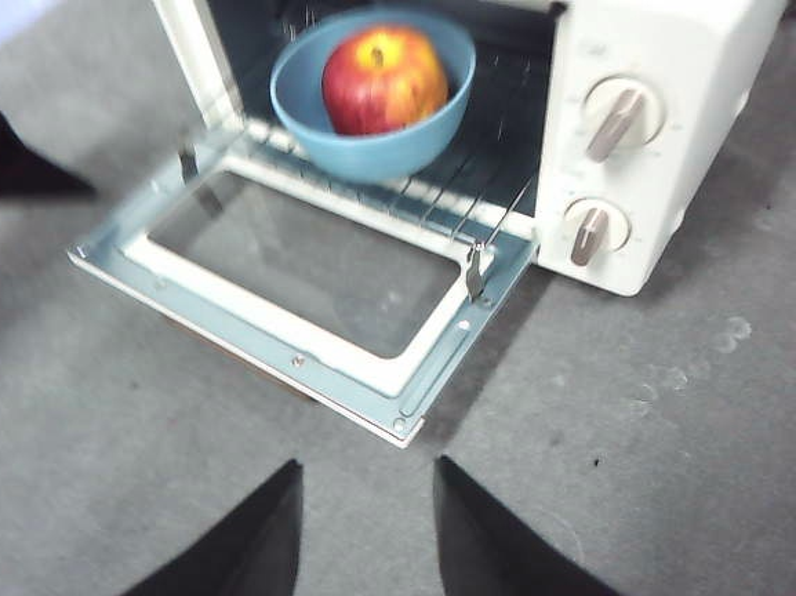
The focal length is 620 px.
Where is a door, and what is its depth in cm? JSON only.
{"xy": [243, 324], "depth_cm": 37.8}
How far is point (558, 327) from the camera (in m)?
0.410
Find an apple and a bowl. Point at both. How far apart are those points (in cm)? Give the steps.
Apple: pixel (386, 80), depth ≈ 34.6 cm
Bowl: pixel (384, 153), depth ≈ 34.8 cm
Gap in the image plane ≈ 4.0 cm
Depth gap = 34.8 - 34.6 = 0.2 cm
Total distance = √(gap in the image plane² + depth gap²) = √(4.0² + 0.2²) = 4.0 cm
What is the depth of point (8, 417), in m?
0.428
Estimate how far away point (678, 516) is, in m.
0.333
